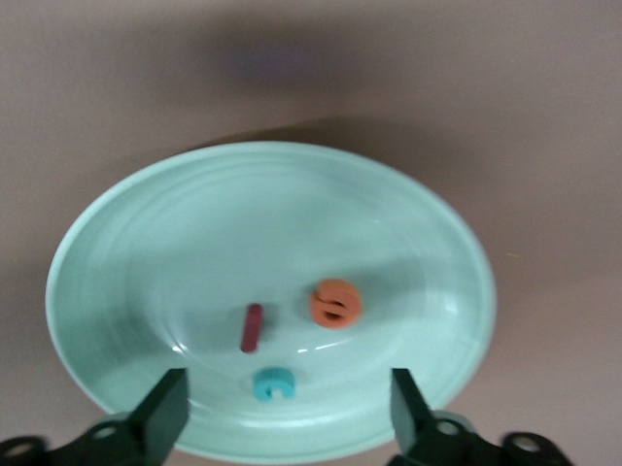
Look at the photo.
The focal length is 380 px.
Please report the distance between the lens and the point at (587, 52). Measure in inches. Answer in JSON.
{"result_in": 5.6}
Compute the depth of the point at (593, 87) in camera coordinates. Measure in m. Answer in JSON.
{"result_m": 0.148}
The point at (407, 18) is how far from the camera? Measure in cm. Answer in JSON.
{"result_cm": 13.1}
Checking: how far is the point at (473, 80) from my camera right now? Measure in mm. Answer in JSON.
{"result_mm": 143}
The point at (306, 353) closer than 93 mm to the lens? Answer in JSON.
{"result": false}
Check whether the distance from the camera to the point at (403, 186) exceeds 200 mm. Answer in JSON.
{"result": false}
